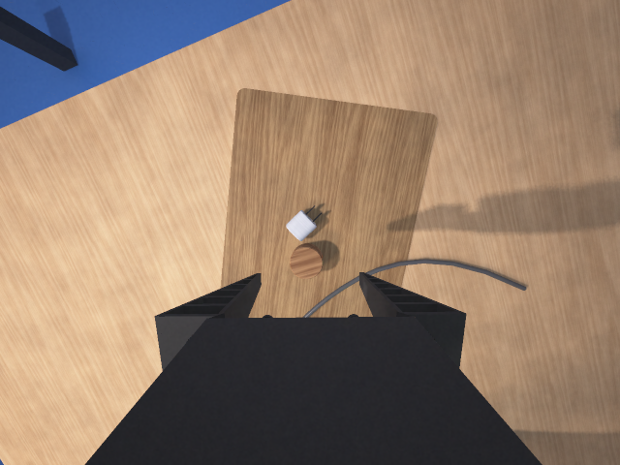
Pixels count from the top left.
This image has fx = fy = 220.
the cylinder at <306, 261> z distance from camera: 27.5 cm
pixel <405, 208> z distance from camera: 28.6 cm
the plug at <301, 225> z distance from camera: 27.3 cm
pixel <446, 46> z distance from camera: 25.8 cm
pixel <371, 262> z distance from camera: 29.9 cm
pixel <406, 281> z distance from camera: 30.2 cm
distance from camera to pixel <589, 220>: 28.0 cm
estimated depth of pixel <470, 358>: 31.5 cm
